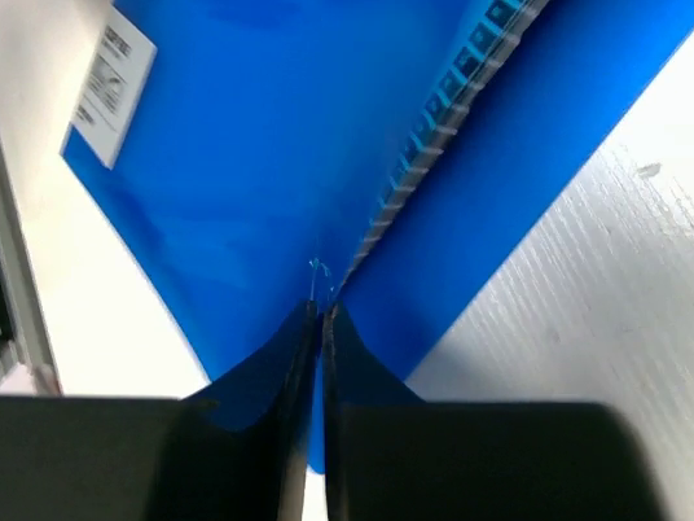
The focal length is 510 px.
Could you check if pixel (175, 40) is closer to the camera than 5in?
no

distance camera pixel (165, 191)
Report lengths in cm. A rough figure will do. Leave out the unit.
25

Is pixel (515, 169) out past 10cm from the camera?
yes

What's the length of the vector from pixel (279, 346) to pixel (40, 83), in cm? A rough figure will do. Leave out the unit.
35

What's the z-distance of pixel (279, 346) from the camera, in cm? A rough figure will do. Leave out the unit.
11

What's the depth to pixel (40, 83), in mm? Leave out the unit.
352

